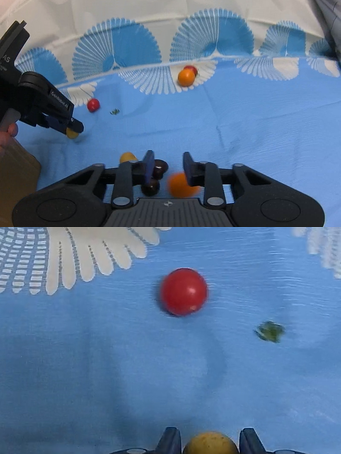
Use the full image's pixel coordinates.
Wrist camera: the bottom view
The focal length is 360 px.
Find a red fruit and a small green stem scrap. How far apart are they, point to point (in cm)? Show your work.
Red fruit: pixel (184, 291), depth ≈ 22.6 cm
Small green stem scrap: pixel (270, 332), depth ≈ 24.1 cm
Difference across the image ≈ 6.2 cm
Depth difference = 24.1 − 22.6 = 1.5 cm
Total distance = √(difference across the image² + depth difference²) = √(6.2² + 1.5²) = 6.4 cm
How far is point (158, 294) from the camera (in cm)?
24.1
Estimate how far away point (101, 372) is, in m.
0.218
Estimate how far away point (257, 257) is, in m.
0.255
